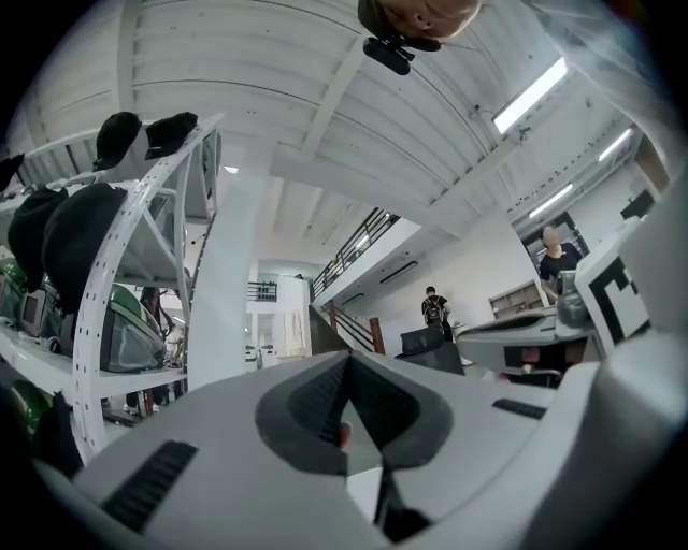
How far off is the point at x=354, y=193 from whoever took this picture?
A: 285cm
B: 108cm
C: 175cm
C: 175cm
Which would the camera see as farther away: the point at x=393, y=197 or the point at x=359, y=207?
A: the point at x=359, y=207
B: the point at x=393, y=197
A: the point at x=359, y=207
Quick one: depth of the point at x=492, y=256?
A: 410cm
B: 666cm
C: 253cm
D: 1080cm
C: 253cm
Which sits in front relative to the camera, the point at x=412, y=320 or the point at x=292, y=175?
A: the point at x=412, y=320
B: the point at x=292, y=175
B: the point at x=292, y=175
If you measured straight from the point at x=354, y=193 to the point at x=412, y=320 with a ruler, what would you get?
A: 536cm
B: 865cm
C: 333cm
C: 333cm
